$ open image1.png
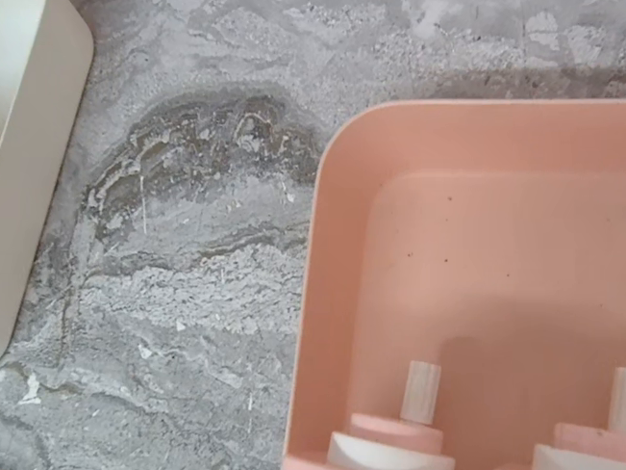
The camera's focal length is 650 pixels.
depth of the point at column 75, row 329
about 11.7 in
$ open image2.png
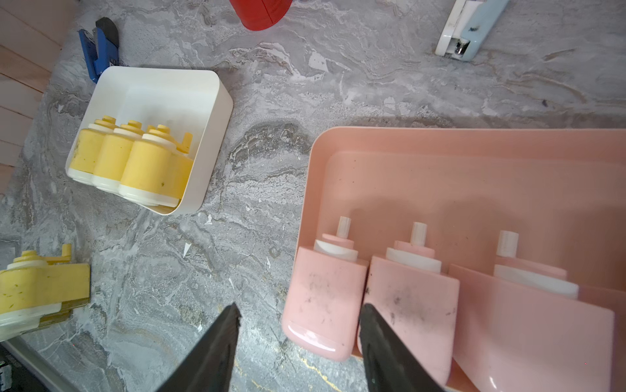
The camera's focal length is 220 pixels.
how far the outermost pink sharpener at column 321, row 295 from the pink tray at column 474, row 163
about 7.3 in
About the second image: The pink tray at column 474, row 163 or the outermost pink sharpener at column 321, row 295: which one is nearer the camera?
the outermost pink sharpener
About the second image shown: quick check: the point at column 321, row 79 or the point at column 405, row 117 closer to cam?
the point at column 405, row 117
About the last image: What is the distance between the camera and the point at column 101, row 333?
about 12.6 in
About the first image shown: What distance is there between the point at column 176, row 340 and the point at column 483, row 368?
about 5.1 in
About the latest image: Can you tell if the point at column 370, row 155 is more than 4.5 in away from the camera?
yep
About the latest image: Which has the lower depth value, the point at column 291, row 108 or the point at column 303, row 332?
the point at column 303, row 332
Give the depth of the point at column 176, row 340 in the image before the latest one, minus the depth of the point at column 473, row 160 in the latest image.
2.7 in
